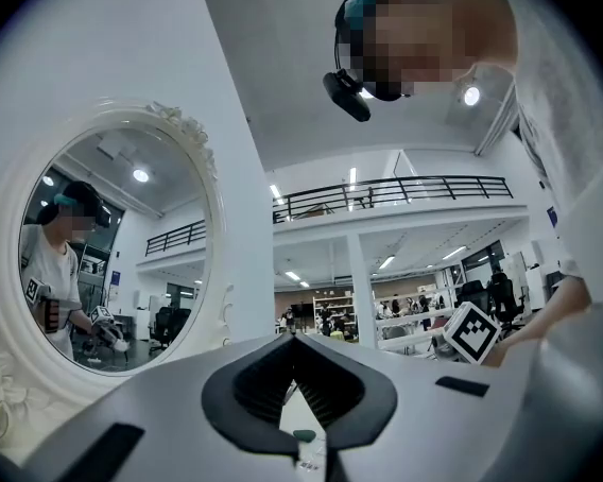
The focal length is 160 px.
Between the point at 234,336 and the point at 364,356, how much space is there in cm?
52.1

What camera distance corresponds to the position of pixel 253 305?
64.7cm

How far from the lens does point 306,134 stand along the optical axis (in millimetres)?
3649

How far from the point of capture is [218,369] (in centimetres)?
5.2

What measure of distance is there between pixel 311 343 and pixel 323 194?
12.462ft

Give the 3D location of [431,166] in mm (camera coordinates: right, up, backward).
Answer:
(3510, 2058, -3514)

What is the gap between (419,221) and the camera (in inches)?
112.87

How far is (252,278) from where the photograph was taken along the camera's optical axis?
68.6 centimetres

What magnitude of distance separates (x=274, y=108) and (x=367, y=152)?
2627mm

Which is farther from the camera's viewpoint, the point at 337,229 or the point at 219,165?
the point at 337,229

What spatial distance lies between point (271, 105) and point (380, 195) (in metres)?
3.237

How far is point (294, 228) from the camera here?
3131 millimetres

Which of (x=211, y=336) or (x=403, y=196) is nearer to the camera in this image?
(x=211, y=336)

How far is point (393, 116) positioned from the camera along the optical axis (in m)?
3.110

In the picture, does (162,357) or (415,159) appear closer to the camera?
(162,357)

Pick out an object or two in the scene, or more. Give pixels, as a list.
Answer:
- green puff (304, 436)

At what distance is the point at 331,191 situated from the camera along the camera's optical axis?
12.155 feet

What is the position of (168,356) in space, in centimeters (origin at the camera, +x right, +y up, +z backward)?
(-29.4, -25.3, -23.5)
